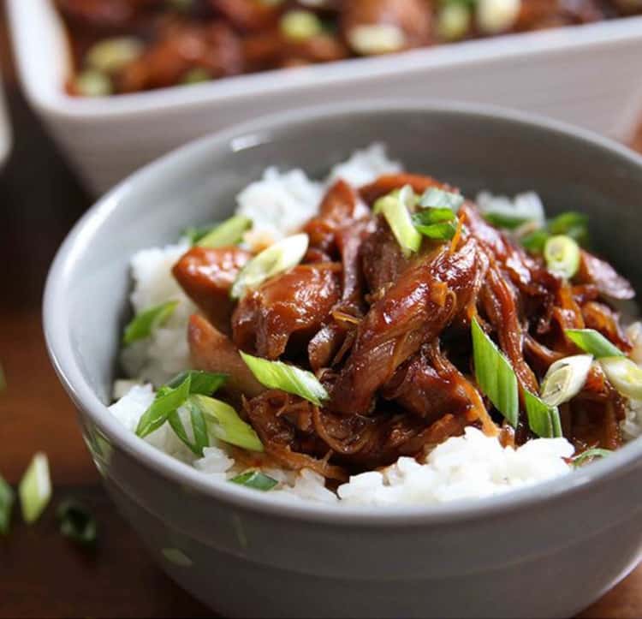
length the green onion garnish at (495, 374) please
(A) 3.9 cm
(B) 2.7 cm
(B)
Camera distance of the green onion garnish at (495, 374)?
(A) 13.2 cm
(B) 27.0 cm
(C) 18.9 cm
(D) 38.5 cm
(D)
